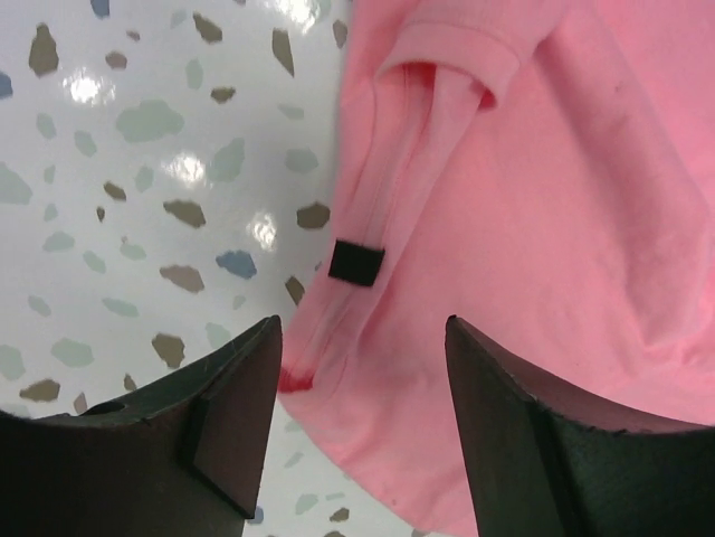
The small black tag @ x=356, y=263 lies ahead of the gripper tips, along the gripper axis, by 37 mm.
